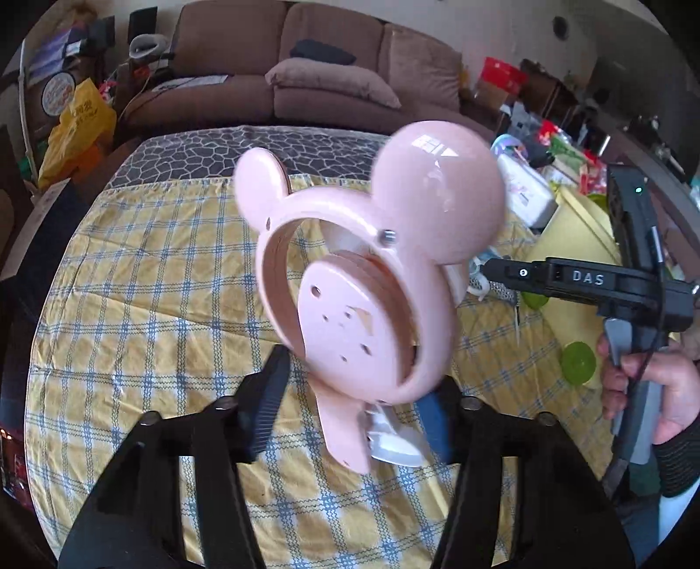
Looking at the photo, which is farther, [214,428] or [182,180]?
[182,180]

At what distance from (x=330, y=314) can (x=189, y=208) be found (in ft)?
0.91

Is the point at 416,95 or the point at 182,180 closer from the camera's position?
the point at 182,180

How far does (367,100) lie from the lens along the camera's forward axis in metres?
0.89

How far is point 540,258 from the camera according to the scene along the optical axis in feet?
0.94

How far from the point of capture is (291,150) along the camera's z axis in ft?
1.42

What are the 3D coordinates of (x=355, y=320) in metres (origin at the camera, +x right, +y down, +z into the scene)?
(0.002, 0.012, 0.082)

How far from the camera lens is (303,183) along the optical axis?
1.145 feet

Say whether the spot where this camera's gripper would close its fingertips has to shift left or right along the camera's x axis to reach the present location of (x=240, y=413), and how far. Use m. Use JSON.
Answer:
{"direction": "left", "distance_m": 0.033}

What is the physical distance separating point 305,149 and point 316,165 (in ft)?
0.22

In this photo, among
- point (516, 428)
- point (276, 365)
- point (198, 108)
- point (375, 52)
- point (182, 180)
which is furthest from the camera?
point (375, 52)

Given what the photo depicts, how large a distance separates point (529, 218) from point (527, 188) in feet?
0.21

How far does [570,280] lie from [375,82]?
3.469 feet

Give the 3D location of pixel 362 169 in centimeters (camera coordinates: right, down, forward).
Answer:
(2.4, -19.5, 43.9)

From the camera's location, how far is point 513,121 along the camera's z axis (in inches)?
59.98

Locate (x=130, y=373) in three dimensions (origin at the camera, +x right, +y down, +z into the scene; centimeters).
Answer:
(-16.4, 6.9, 14.6)

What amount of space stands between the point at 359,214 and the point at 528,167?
25.81 inches

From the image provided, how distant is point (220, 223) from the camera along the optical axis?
0.888 feet

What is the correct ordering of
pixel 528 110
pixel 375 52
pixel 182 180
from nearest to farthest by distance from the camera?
pixel 182 180 < pixel 375 52 < pixel 528 110

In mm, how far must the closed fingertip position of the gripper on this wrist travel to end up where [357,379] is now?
34

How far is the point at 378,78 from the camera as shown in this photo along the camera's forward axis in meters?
0.86

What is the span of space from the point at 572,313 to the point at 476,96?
7.111 ft

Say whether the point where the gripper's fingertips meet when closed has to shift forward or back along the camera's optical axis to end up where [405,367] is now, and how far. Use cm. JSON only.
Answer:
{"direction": "back", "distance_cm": 5.1}

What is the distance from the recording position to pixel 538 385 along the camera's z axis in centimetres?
22.5

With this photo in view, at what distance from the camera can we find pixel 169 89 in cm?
67.1

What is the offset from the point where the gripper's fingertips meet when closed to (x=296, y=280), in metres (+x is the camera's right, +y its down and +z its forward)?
(-0.045, -0.036, 0.108)

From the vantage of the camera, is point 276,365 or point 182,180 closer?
point 276,365
